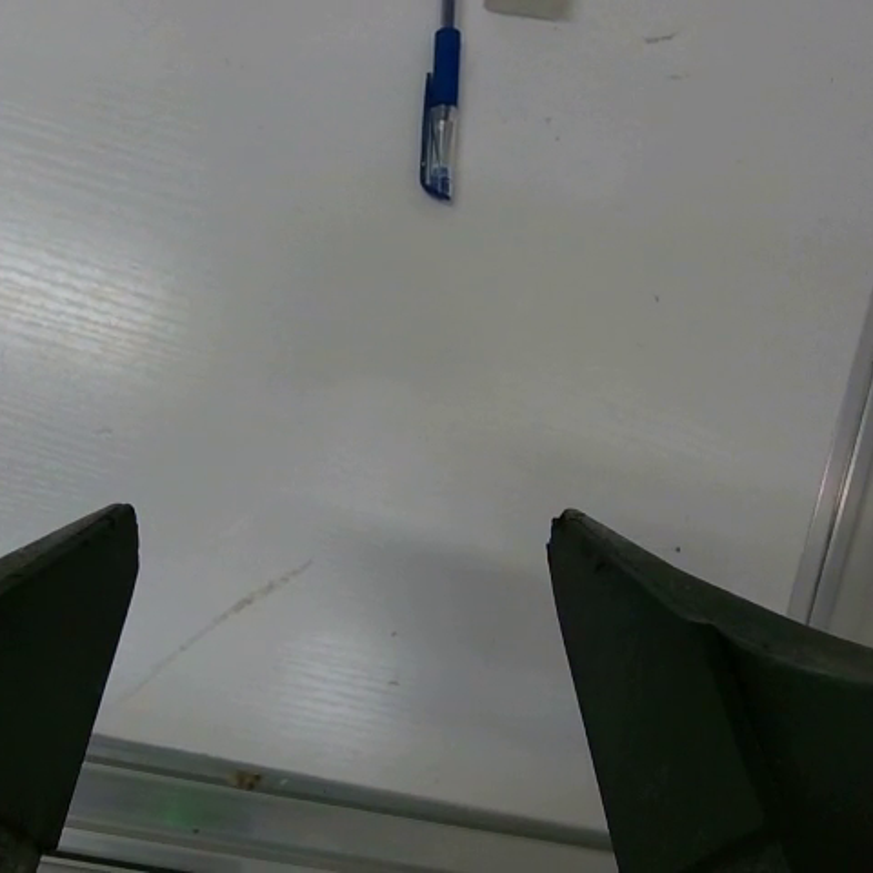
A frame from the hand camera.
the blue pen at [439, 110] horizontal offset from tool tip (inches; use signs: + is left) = -1.3
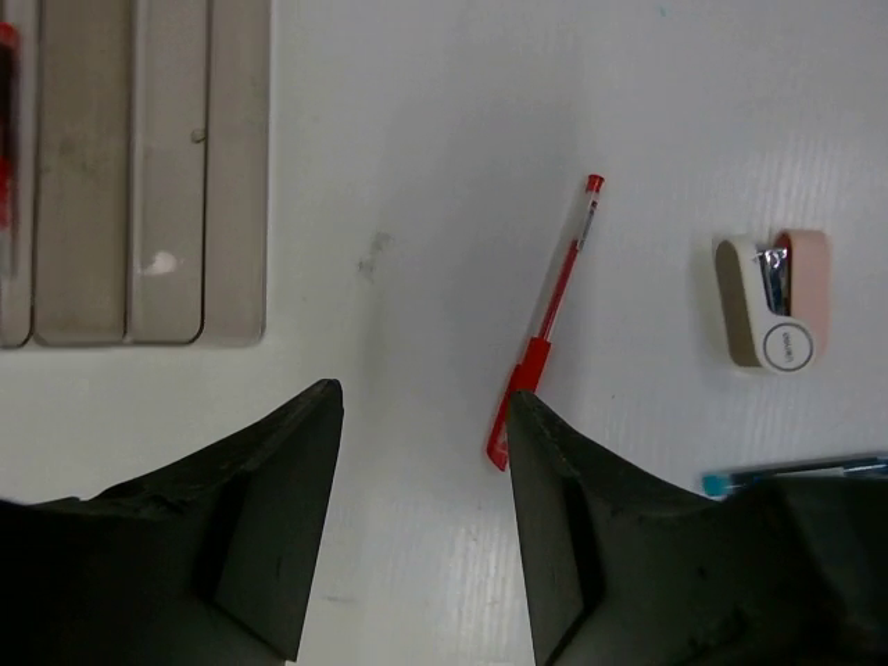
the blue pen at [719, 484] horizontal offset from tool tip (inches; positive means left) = -5.3
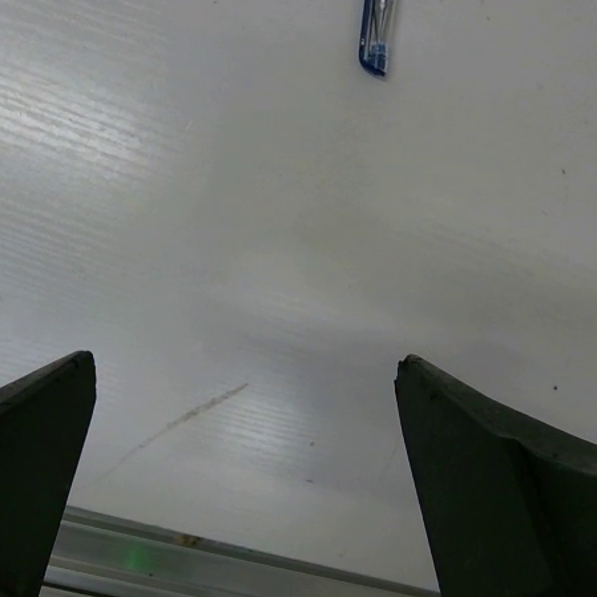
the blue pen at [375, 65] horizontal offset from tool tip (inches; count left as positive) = -2.1
